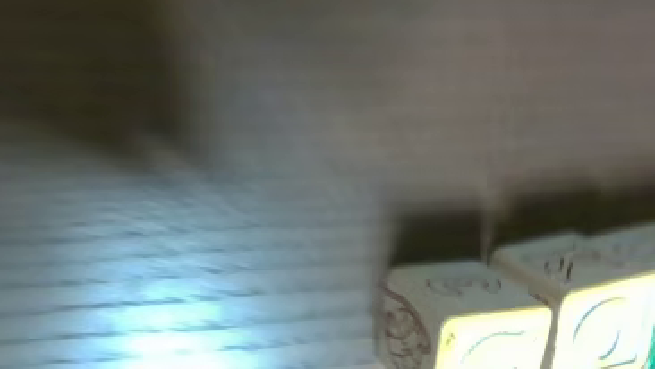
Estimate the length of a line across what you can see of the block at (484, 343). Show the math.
Actual size ≈ 4.3 cm
Endpoints: (376, 343), (544, 343)
Size in pixels = 544 − 376 = 168 px
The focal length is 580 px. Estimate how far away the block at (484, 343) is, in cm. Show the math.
Distance from the camera = focal length × actual size ÷ size in pixels = 580 × 4.3 ÷ 168 = 14.8 cm
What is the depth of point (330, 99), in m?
0.138
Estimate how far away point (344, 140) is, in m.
0.143
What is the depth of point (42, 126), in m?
0.124
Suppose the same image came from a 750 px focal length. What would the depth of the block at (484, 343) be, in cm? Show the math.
Distance from the camera = focal length × actual size ÷ size in pixels = 750 × 4.3 ÷ 168 = 19.2 cm
